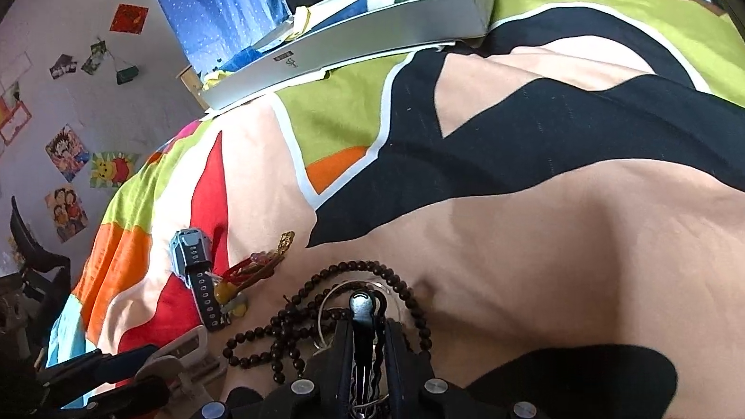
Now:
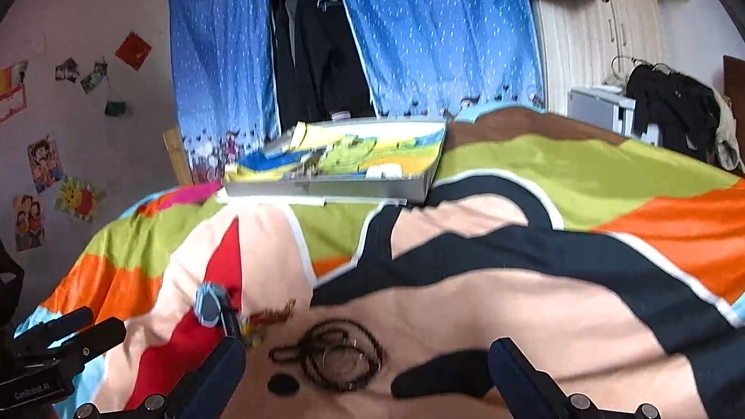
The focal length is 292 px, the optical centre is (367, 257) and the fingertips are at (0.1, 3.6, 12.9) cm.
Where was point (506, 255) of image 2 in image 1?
[662, 134]
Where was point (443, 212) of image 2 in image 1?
[522, 56]
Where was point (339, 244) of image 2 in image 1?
[350, 130]
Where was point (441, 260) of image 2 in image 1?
[544, 136]
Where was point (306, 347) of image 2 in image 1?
[288, 329]
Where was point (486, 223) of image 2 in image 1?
[602, 70]
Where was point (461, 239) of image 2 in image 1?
[574, 91]
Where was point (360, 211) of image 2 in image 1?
[378, 70]
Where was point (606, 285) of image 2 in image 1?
out of view
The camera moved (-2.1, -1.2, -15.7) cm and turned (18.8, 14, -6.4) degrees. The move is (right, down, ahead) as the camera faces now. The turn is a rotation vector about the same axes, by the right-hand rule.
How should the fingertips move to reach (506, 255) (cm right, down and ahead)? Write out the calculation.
Match in image 1: (662, 134)
Lens distortion: too large to triangulate
Depth: about 28.2 cm
Right of the camera: about 14.6 cm
Down from the camera: about -0.1 cm
Offset = (right, down, depth) - fingertips = (14.6, -0.1, 28.2) - (0.1, 3.6, 12.9) = (14.5, -3.7, 15.3) cm
Between the fingers? no
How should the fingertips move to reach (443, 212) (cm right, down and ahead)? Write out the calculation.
Match in image 1: (522, 56)
Lens distortion: too large to triangulate
Depth: about 35.3 cm
Right of the camera: about 9.5 cm
Down from the camera: about -5.6 cm
Offset = (right, down, depth) - fingertips = (9.5, -5.6, 35.3) - (0.1, 3.6, 12.9) = (9.4, -9.2, 22.4) cm
Between the fingers? no
